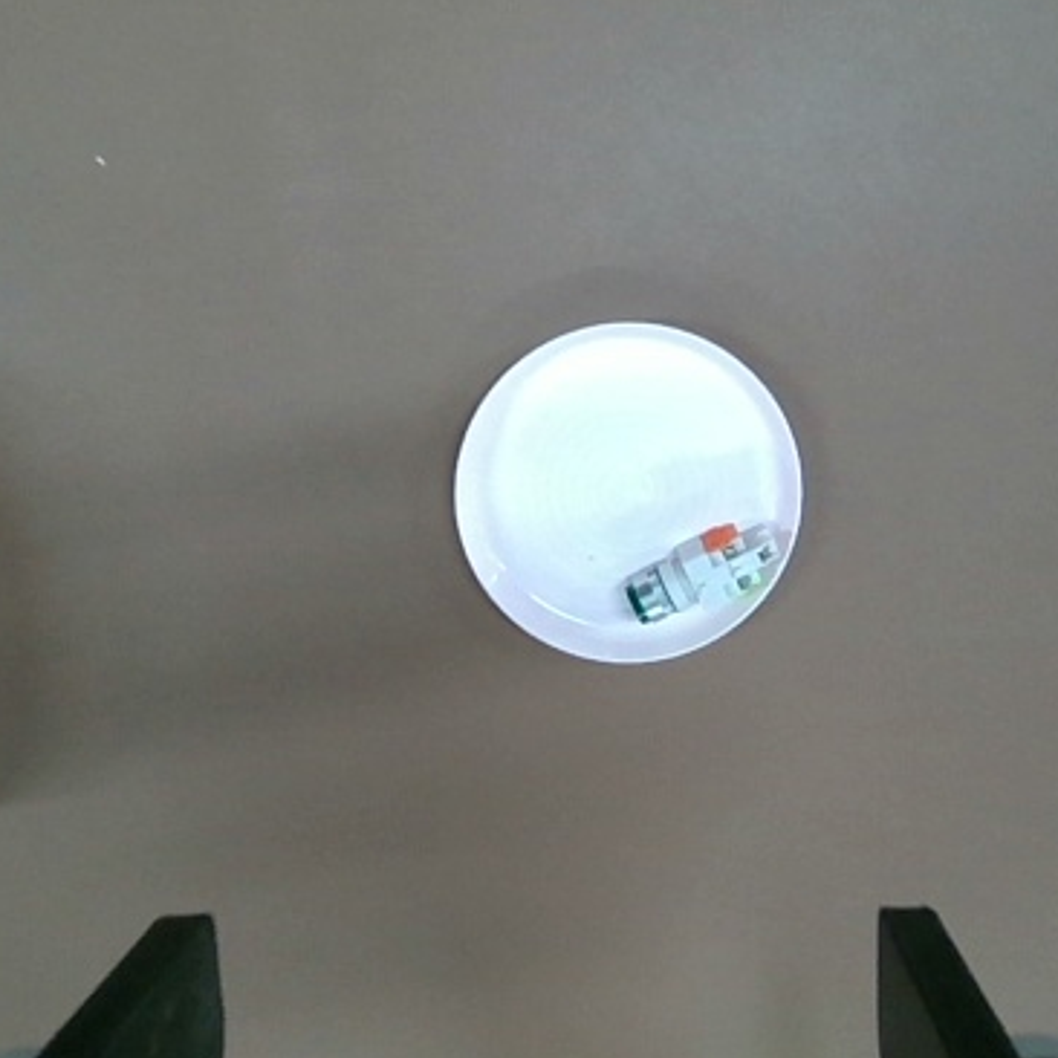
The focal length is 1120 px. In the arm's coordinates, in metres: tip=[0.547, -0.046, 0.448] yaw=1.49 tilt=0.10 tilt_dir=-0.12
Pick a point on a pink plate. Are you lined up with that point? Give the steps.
Pink plate: at (562, 478)
Going straight down, the gripper lands at: (596, 456)
Error right in the picture ~ -0.019 m
Error up in the picture ~ -0.011 m
Picture right, in the arm's axes = (cos(yaw), sin(yaw)) = (cos(1.49), sin(1.49)) = (0.081, 0.997)
Picture up, in the arm's axes = (-sin(yaw), cos(yaw)) = (-0.997, 0.081)
Move = error right * picture right + error up * picture up = -0.019 * (0.081, 0.997) + (-0.011) * (-0.997, 0.081) = (0.009, -0.020) m
New position = tip + move = (0.547, -0.046) + (0.009, -0.020) = (0.556, -0.066) m
Distance to move = sqrt(0.009**2 + (-0.020)**2) = 0.022 m
Lined up (within 0.02 m)? 0.022 >= 0.02, so no
